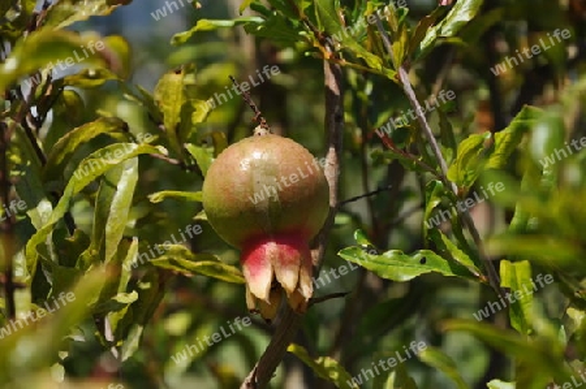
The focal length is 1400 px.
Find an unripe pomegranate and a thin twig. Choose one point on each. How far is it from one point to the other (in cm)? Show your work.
Unripe pomegranate: pixel (268, 216), depth ≈ 54.3 cm
Thin twig: pixel (439, 159), depth ≈ 55.6 cm
Offset in the image plane ≈ 7.1 cm
Depth offset = 55.6 − 54.3 = 1.3 cm
Distance = √(offset in the image plane² + depth offset²) = √(7.1² + 1.3²) = 7.2 cm
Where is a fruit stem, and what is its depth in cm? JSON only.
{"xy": [257, 112], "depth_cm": 57.1}
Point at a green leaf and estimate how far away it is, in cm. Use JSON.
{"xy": [404, 264], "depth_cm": 55.6}
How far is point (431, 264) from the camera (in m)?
0.553
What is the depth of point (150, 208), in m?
0.669
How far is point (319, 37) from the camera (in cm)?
59.3
